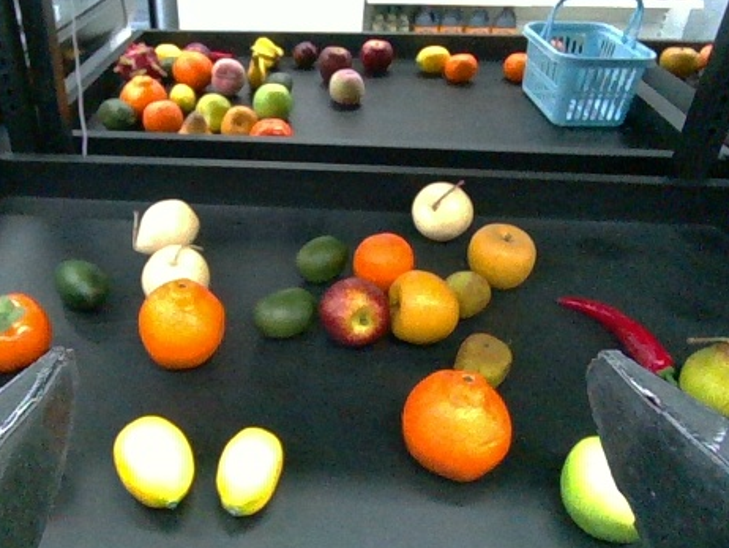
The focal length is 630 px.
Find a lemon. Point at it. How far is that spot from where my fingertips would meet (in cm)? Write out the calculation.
Where the fingertips would meet: at (325, 372), depth ≈ 10.0 cm
Lemon: at (250, 471), depth ≈ 55.1 cm
Ahead = object depth - fingertip depth = 55.1 - 10.0 = 45.1 cm
Right of the fingertips ≈ -3.1 cm
Down from the fingertips ≈ 18.8 cm
Distance = √(ahead² + right² + down²) = √(45.1² + (-3.1)² + 18.8²) = 49.0 cm
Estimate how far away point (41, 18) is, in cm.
96.5
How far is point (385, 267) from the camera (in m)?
0.81
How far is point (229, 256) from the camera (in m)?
0.92
